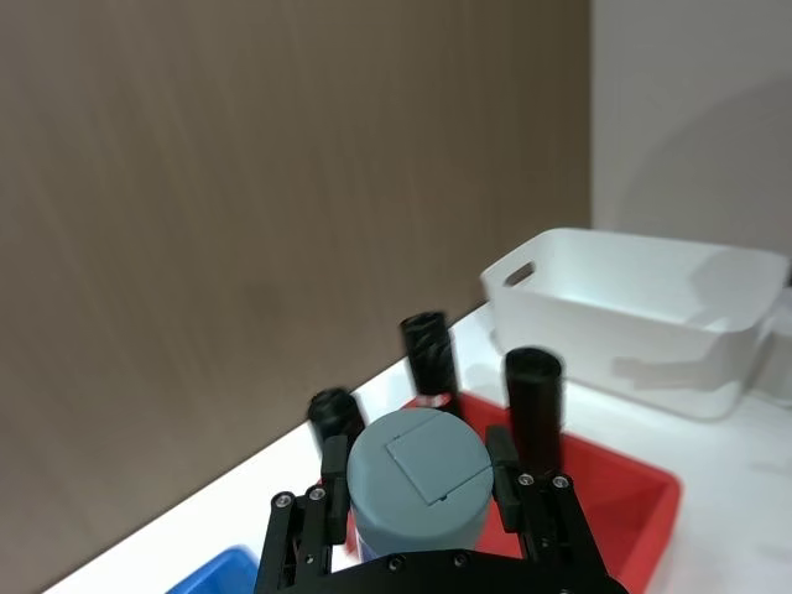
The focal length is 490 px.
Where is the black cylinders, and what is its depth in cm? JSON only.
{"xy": [430, 353], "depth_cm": 43.3}
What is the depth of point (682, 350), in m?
0.460
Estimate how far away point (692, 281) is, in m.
0.608
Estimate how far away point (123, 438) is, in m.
0.470
